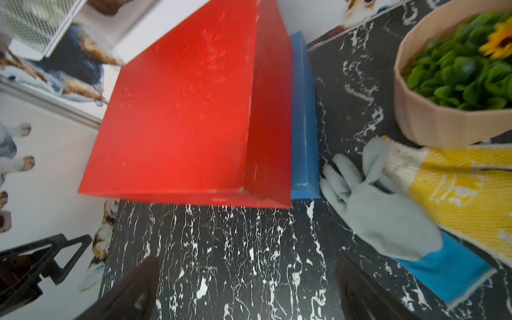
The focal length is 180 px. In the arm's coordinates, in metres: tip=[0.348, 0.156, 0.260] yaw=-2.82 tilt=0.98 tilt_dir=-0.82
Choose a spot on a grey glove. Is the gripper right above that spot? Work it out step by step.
Grey glove: pixel (388, 215)
Going straight down, the gripper lands at: (331, 249)
Offset right in the picture ≈ 0.083 m
Offset up in the picture ≈ 0.042 m
Picture right, in the arm's axes = (cos(yaw), sin(yaw)) = (cos(-2.82), sin(-2.82)) = (-0.949, -0.316)
Picture up, in the arm's axes = (-sin(yaw), cos(yaw)) = (0.316, -0.949)
Move = offset right × picture right + offset up × picture up = 0.083 × (-0.949, -0.316) + 0.042 × (0.316, -0.949) = (-0.065, -0.066) m
Goal = tip + move = (0.348, 0.156) + (-0.065, -0.066) = (0.283, 0.090) m
Length of the move = √((-0.065)² + (-0.066)²) = 0.093 m
Lined up (within 0.02 m)? 0.093 ≥ 0.02, so no
